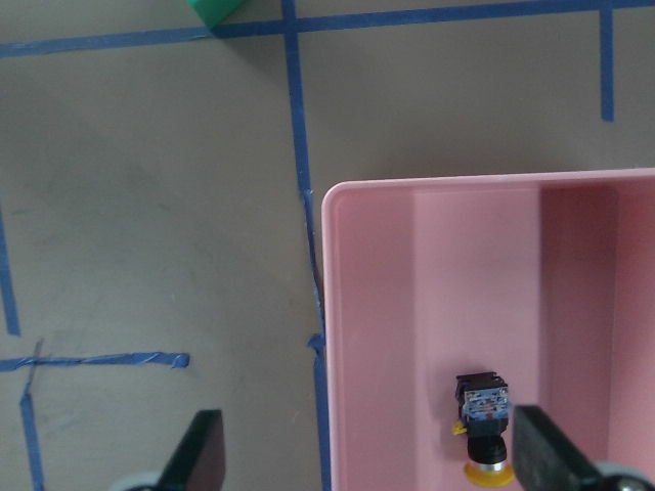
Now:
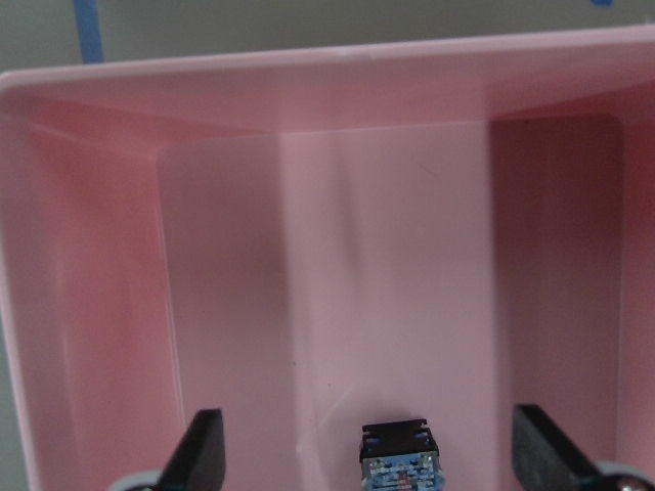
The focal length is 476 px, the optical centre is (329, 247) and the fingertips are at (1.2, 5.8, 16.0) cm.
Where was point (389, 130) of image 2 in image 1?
[479, 193]
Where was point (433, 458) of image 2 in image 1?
[505, 391]
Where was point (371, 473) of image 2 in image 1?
[468, 400]
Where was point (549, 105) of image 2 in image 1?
[577, 183]
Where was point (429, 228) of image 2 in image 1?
[501, 253]
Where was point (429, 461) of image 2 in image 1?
[503, 393]
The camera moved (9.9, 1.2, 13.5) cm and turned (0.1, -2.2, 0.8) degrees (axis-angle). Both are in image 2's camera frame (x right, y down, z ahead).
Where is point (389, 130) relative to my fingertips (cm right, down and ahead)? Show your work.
In image 1: (479, 193)
Lens distortion: small
With the camera's turn undone = (479, 193) rotated by (-0.1, 2.2, -0.8) degrees = (499, 191)
Disparity in x = 499 - 389 = 110 px
Pixels from centre = 499 - 329 = 170 px
Depth = (focal length * move right - pixels from centre * move ahead) / disparity = (476 * 9.9 - 170 * 13.5) / 110 = (4712.4 - 2295) / 110 = 2417.4 / 110 = 22.0 cm
Right of the camera = (x - centre x) * depth / focal length = (389 - 329) * 22.0 / 476 = 2.8 cm
Down from the camera = (y - centre y) * depth / focal length = (130 - 247) * 22.0 / 476 = -5.4 cm
Offset = (right, down, depth) - fingertips = (2.8, -5.4, 22.0) - (1.2, 5.8, 16.0) = (1.6, -11.2, 6.0) cm
If I closed now, would that point be between the fingertips? no
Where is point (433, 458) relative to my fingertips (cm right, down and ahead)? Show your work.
In image 1: (505, 391)
Lens distortion: small
With the camera's turn undone = (505, 391) rotated by (-0.1, 2.2, -0.8) degrees = (528, 391)
Disparity in x = 528 - 433 = 95 px
Pixels from centre = 528 - 329 = 199 px
Depth = (focal length * move right - pixels from centre * move ahead) / disparity = (476 * 9.9 - 199 * 13.5) / 95 = (4712.4 - 2686.5) / 95 = 2025.9 / 95 = 21.3 cm
Right of the camera = (x - centre x) * depth / focal length = (433 - 329) * 21.3 / 476 = 4.7 cm
Down from the camera = (y - centre y) * depth / focal length = (458 - 247) * 21.3 / 476 = 9.4 cm
Offset = (right, down, depth) - fingertips = (4.7, 9.4, 21.3) - (1.2, 5.8, 16.0) = (3.5, 3.6, 5.3) cm
If I closed now, would that point be between the fingertips? no
